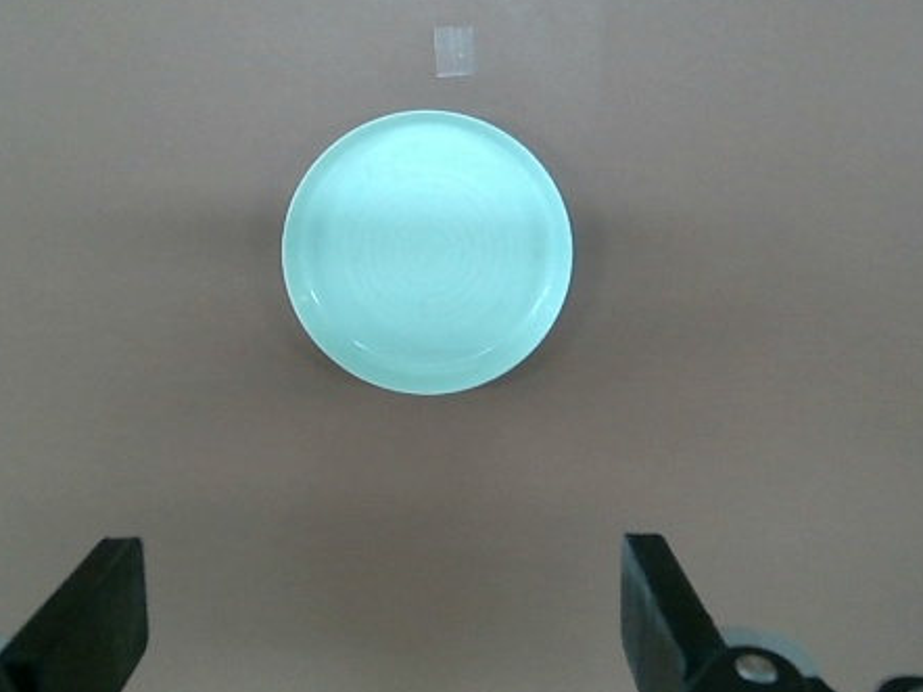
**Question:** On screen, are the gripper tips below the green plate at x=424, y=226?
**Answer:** yes

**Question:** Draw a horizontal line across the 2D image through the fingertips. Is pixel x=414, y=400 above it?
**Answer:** yes

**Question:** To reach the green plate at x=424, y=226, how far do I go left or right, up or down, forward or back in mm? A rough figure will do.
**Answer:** 3 millimeters right, 44 millimeters up, 365 millimeters forward

